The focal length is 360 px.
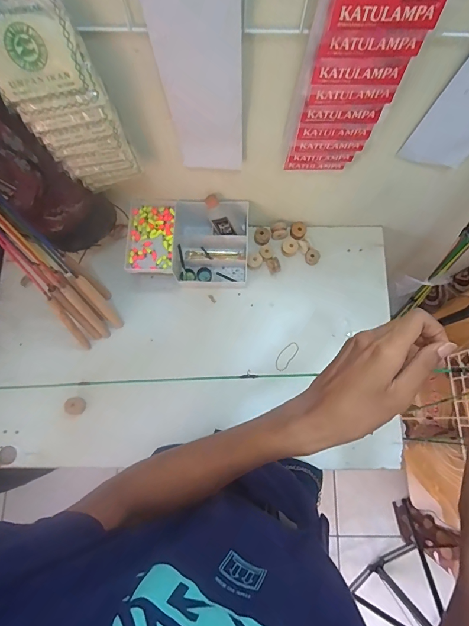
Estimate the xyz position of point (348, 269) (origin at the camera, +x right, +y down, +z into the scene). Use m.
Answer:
(0.241, -0.092, 0.762)

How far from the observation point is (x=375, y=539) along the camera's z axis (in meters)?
1.24

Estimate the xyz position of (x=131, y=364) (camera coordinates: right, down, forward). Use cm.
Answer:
(-20.9, 10.3, 73.1)

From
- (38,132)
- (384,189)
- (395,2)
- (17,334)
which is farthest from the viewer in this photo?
(17,334)

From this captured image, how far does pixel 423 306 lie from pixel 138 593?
47.09 inches

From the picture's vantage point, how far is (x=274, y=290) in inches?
29.68

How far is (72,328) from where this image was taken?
655 mm

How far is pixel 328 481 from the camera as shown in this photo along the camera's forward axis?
4.344ft

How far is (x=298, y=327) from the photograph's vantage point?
0.74m

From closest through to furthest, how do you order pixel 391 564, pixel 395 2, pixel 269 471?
pixel 395 2
pixel 269 471
pixel 391 564

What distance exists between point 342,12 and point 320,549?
552mm

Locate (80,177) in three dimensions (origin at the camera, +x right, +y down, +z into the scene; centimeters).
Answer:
(-22.7, -19.9, 53.2)

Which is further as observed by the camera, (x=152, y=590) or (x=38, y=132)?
(x=38, y=132)

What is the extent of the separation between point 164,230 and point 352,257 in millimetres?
395

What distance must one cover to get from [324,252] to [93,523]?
2.071 ft

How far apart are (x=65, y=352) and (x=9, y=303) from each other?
167 mm

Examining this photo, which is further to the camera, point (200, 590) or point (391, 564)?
point (391, 564)

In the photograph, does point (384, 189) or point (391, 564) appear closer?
point (384, 189)

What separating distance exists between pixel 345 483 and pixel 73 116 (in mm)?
1436

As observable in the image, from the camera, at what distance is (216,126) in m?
0.49

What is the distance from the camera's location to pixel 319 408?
30.3 centimetres

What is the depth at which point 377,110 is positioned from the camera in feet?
1.47

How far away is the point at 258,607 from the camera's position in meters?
0.27
